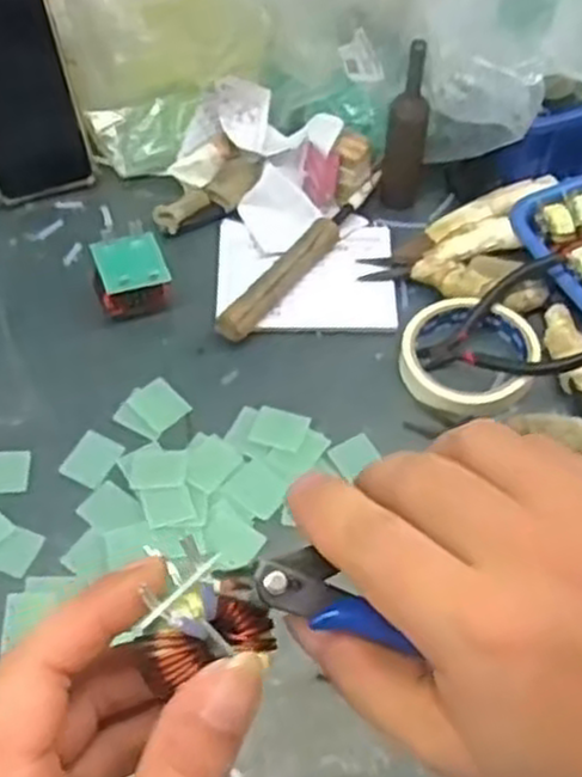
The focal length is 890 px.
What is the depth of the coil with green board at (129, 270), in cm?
62.9
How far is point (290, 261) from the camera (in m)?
0.642
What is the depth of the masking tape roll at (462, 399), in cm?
61.5
